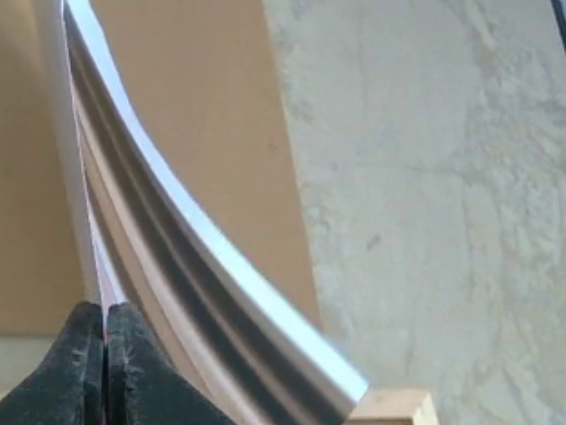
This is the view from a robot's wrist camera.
1. Under 620 mm from the camera, the spot at column 15, row 295?
yes
2. Along the camera's optical axis, how much farther is the spot at column 411, row 116 than the spot at column 295, row 226? (Unit: millimetres) Reply in plain English.
85 mm farther.
3. What's the distance between the spot at column 411, row 116 and the spot at column 494, row 387? (Unit: millimetres) Reply in plain English.
It comes to 178 mm.
